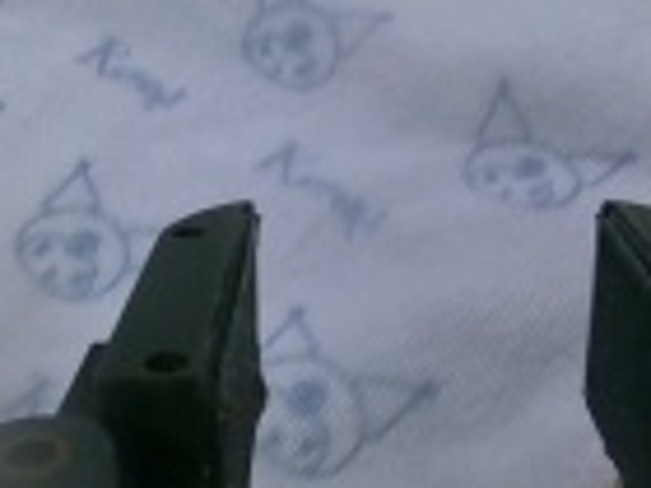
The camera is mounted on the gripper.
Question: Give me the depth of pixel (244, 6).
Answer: Around 21.5 centimeters

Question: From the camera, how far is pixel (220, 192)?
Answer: Around 18.6 centimeters

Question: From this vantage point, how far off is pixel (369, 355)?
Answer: Around 16.4 centimeters

